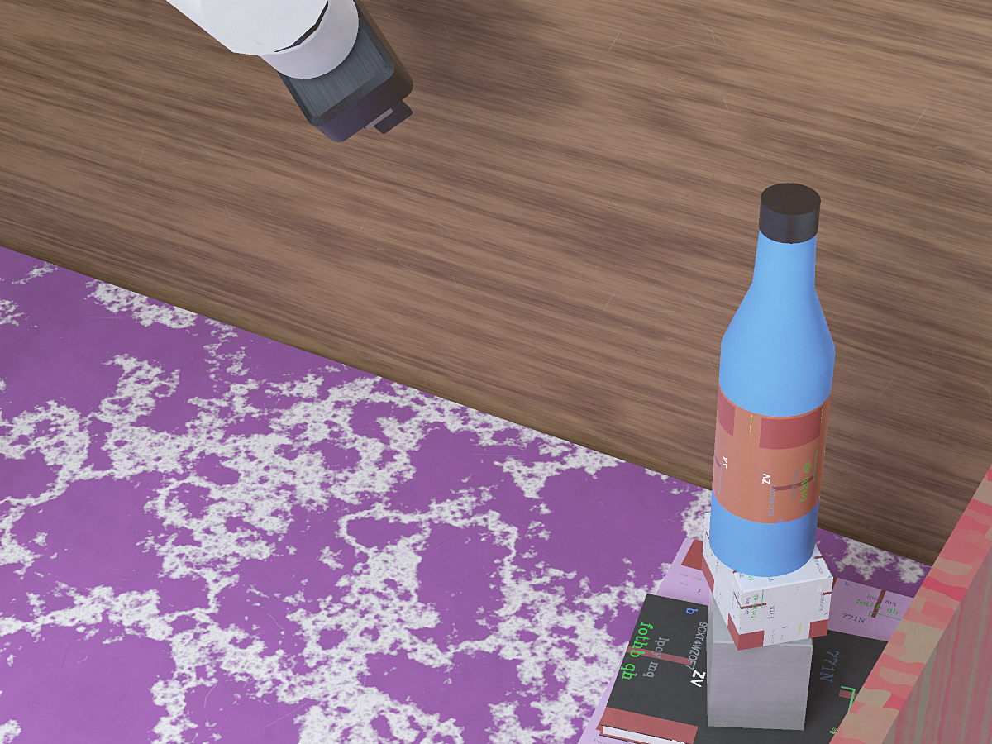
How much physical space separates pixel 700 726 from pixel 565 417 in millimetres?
310

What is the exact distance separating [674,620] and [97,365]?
50.9 centimetres

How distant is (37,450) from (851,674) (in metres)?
0.598

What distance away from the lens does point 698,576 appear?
4.363ft

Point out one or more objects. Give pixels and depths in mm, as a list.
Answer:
- bottle (774, 398): 1066 mm

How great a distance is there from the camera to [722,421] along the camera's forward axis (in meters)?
1.099

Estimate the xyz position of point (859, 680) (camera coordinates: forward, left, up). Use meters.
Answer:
(1.240, -0.220, -0.187)

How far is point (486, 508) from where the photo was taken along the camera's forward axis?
1401 mm

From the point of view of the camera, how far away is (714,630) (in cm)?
117.6

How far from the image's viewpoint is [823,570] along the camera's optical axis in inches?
45.13

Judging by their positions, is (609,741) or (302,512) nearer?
(609,741)

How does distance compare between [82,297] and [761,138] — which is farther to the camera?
[82,297]

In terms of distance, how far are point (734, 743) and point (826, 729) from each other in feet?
0.184

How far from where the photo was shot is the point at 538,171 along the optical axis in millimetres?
1343

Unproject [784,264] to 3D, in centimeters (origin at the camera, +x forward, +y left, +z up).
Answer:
(103.3, -14.6, 5.4)

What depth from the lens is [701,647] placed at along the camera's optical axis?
1264 mm

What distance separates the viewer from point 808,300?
1.050 metres
